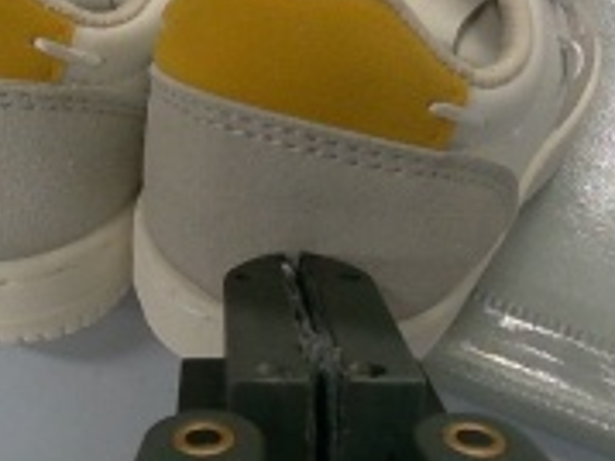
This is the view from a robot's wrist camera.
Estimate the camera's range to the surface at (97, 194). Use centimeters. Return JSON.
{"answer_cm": 12.3}
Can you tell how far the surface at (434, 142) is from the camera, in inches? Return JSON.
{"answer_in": 3.5}
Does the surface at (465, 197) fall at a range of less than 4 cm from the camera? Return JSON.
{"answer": false}
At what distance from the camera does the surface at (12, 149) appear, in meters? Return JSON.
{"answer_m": 0.117}
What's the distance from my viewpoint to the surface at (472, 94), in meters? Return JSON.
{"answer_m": 0.086}
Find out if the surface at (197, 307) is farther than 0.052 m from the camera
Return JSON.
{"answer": true}
